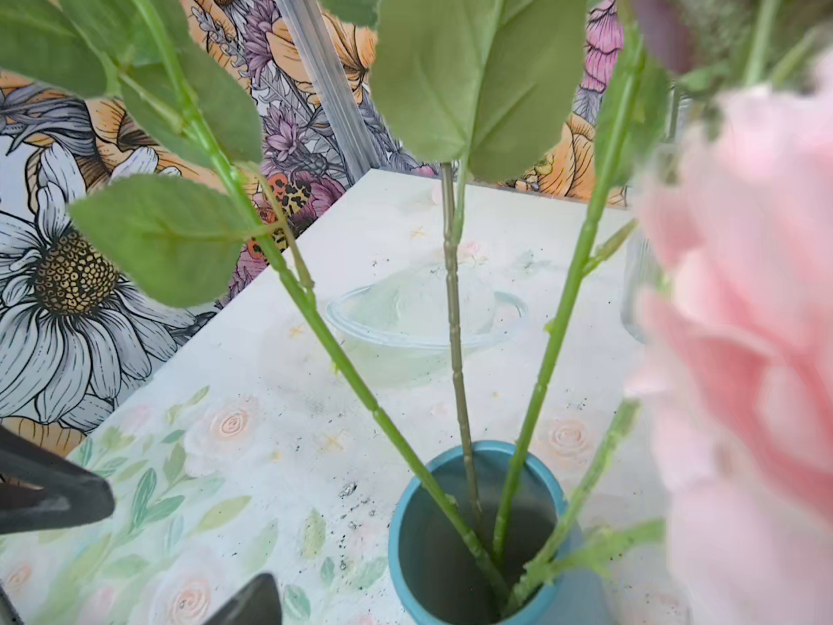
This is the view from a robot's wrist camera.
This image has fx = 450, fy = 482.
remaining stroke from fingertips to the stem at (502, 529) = 8.4 centimetres
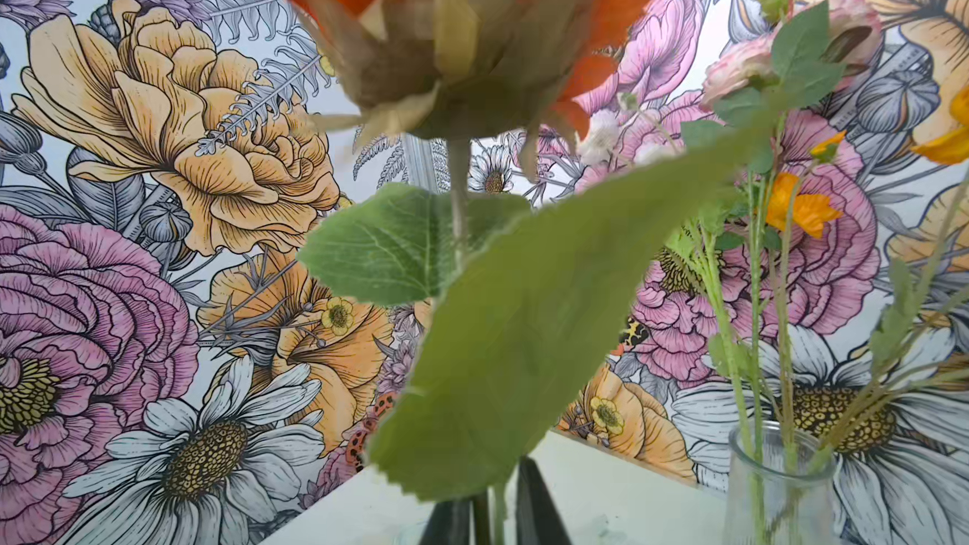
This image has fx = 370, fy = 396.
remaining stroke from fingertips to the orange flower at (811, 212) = 25.1 centimetres
